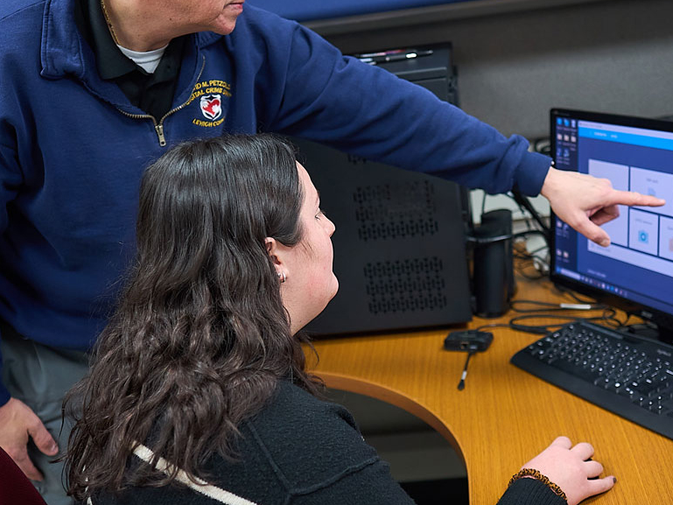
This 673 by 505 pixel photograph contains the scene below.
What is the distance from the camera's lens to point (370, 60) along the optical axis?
1.59 metres

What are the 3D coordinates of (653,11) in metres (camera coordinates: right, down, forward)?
(0.67, -0.51, 1.74)

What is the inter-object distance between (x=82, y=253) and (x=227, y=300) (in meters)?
0.47

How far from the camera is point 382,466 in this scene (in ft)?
2.66

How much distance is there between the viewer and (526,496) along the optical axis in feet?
3.19

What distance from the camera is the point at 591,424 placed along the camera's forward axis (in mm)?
1179

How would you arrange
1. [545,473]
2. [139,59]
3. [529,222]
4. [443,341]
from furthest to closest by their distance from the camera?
[529,222]
[443,341]
[139,59]
[545,473]

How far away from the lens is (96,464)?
2.71 feet

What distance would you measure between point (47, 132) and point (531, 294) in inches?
37.6

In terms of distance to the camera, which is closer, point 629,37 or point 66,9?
point 66,9

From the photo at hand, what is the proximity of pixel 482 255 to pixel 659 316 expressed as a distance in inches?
14.2

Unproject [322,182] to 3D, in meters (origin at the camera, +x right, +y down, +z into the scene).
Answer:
(-0.03, -0.13, 1.53)

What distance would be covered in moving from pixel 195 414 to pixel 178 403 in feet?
0.09

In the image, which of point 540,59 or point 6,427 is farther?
point 540,59

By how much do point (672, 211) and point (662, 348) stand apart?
0.71 ft

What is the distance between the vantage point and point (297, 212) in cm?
92

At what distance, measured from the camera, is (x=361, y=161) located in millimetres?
1505

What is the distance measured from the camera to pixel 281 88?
1.34 meters

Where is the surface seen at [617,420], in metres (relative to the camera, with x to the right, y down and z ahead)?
(0.40, 0.24, 1.18)

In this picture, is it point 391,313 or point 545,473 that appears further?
point 391,313

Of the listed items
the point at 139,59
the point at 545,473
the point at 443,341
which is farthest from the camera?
the point at 443,341

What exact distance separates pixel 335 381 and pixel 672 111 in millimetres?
969

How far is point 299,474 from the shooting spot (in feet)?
2.50
